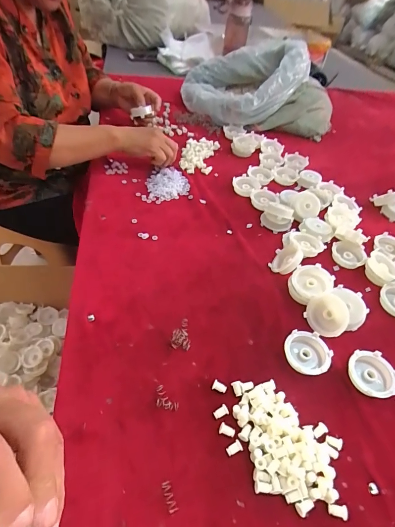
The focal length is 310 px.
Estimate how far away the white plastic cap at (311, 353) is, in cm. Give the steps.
Endpoints: (284, 352), (332, 352)
Physical span ≈ 6.3 cm
Span in the image = 332 − 284 = 48 px
Depth = focal length × physical span ÷ span in the image = 310 × 6.3 ÷ 48 = 40.7 cm
